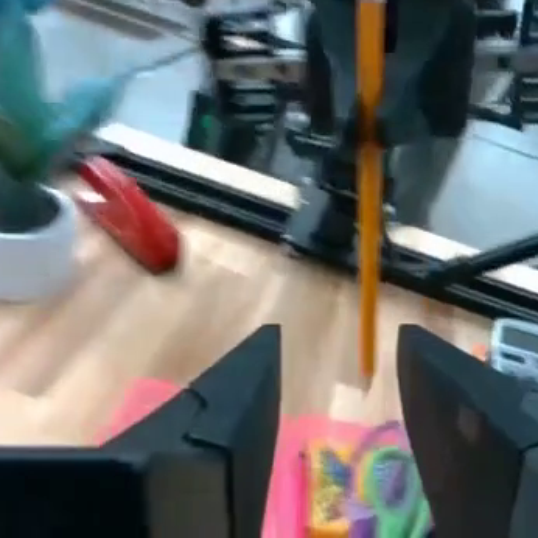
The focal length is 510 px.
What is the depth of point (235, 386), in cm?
7.5
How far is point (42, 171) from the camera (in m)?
0.429
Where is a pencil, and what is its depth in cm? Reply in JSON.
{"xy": [369, 142], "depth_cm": 24.5}
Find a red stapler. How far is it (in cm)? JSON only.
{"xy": [123, 212], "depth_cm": 57.2}
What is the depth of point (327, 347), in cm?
53.5
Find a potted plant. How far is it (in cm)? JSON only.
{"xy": [13, 131], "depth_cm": 38.7}
